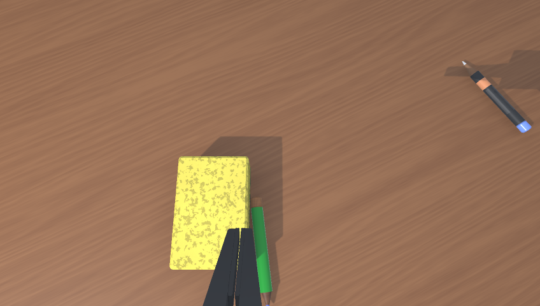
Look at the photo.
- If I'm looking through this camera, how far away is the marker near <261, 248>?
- 30.1 cm
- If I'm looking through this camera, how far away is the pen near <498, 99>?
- 34.7 cm
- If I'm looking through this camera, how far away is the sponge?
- 28.7 cm
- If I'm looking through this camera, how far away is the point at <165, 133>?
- 34.6 cm
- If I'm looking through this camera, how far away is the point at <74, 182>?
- 33.1 cm
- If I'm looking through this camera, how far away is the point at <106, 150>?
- 34.1 cm
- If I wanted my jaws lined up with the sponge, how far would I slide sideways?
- Left by 3.8 cm
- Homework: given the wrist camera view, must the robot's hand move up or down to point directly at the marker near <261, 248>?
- Down
